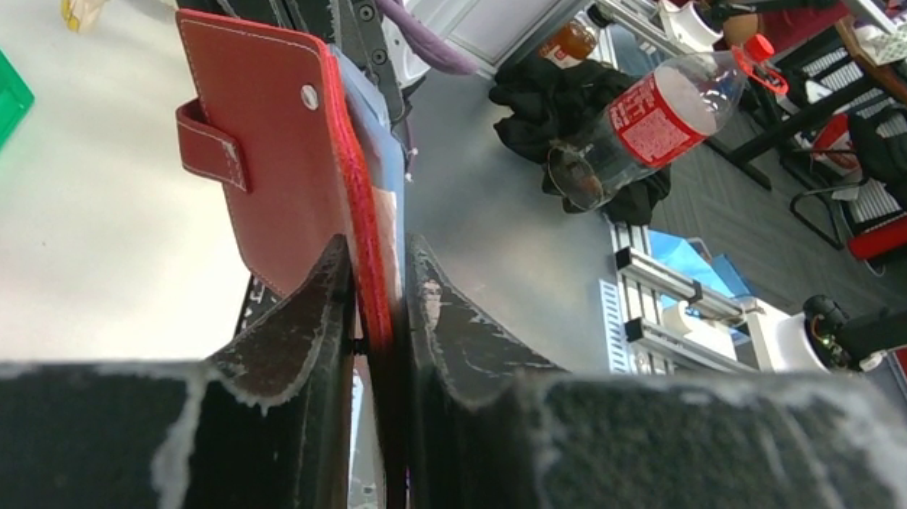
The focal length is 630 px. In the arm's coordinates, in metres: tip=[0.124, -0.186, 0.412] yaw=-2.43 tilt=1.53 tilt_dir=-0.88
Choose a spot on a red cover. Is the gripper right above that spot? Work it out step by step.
Red cover: pixel (262, 126)
Where the gripper would land: (101, 499)
Gap right in the picture ≈ -0.031 m (measured parallel to the ground, though from here the point appears right of the landing spot)
Gap up in the picture ≈ 0.024 m
Picture right, in the arm's axes = (cos(yaw), sin(yaw)) = (cos(-2.43), sin(-2.43)) = (-0.757, -0.653)
Picture up, in the arm's axes = (-sin(yaw), cos(yaw)) = (0.653, -0.757)
Move = gap right * picture right + gap up * picture up = -0.031 * (-0.757, -0.653) + 0.024 * (0.653, -0.757) = (0.039, 0.002) m
New position = tip + move = (0.124, -0.186) + (0.039, 0.002) = (0.163, -0.184) m
Length of the move = sqrt(0.039^2 + 0.002^2) = 0.039 m
Lined up (within 0.02 m)? 0.039 >= 0.02, so no
